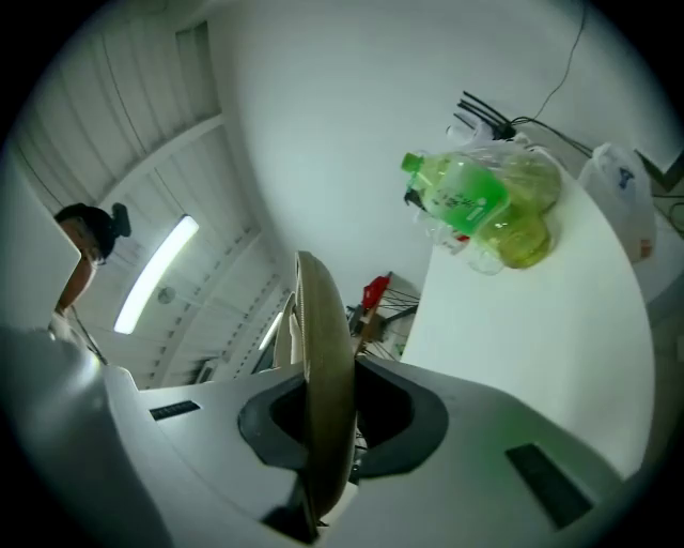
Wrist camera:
Estimate depth: point (290,179). (Unit: centimeters) No need to be exact. Answer: 125
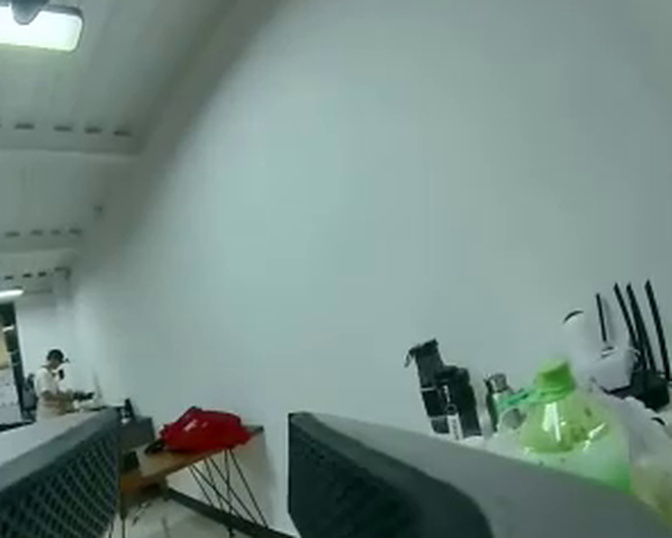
Estimate depth: point (443,132). (Unit: centimeters) No need to be exact. Answer: 103
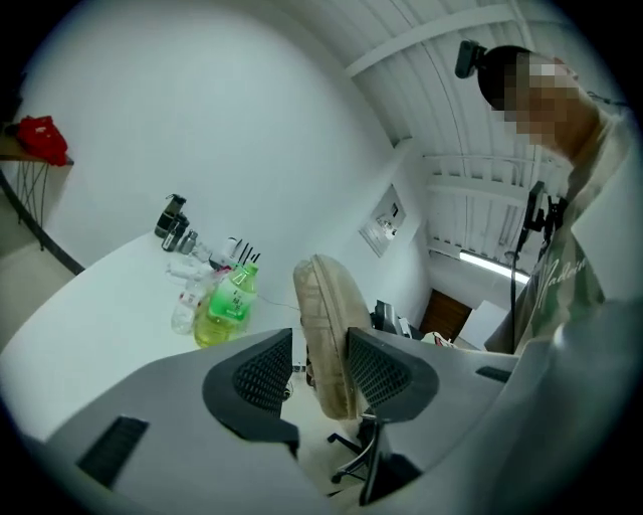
Estimate depth: point (414,206). (Unit: centimeters) No need to be exact. Answer: 160
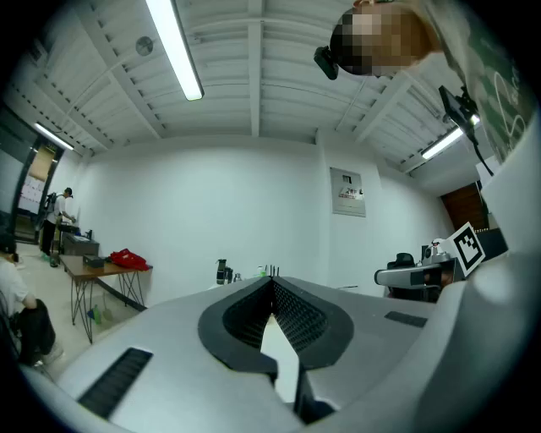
Estimate depth: point (378,246). (Unit: centimeters) No need to be exact. Answer: 126
